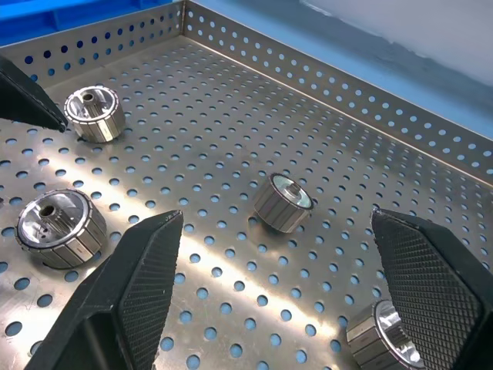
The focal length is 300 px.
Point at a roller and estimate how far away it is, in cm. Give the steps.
Pixel: (282, 203)
Endpoints: (262, 185), (299, 221)
Apparent size = sqrt((299 - 262)^2 + (221 - 185)^2) = 52 px
Actual size ≈ 3.7 cm
Distance from the camera = focal length * actual size / apparent size = 300 * 3.7 / 52 = 21.3 cm
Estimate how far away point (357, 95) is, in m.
0.358
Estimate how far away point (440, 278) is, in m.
0.068
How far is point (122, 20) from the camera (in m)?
0.307
